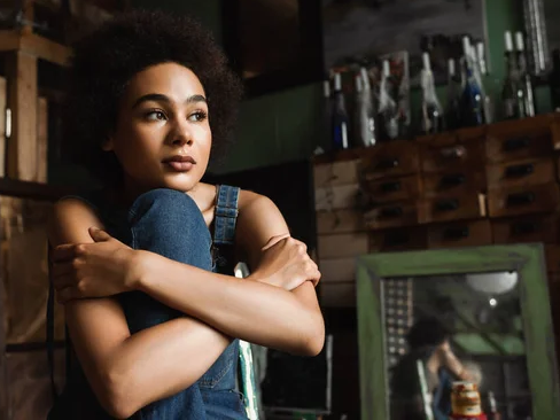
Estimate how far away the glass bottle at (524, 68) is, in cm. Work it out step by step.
Opposite edges: (519, 31), (530, 116)
True span ≈ 31.7 cm
Apparent span = sqrt((530 - 519)^2 + (116 - 31)^2) = 86 px
Focal length ≈ 640 px
Distance = focal length * true span / apparent span = 640 * 31.7 / 86 = 235.9 cm
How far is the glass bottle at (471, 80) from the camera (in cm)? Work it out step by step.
Opposite edges: (468, 36), (471, 125)
True span ≈ 33.2 cm
Apparent span = sqrt((471 - 468)^2 + (125 - 36)^2) = 89 px
Distance = focal length * true span / apparent span = 640 * 33.2 / 89 = 238.7 cm
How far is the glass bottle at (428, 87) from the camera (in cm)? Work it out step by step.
Opposite edges: (426, 51), (428, 133)
True span ≈ 32.3 cm
Apparent span = sqrt((428 - 426)^2 + (133 - 51)^2) = 82 px
Distance = focal length * true span / apparent span = 640 * 32.3 / 82 = 252.1 cm
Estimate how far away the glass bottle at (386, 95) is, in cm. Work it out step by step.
Opposite edges: (384, 59), (389, 139)
True span ≈ 32.8 cm
Apparent span = sqrt((389 - 384)^2 + (139 - 59)^2) = 80 px
Distance = focal length * true span / apparent span = 640 * 32.8 / 80 = 262.4 cm
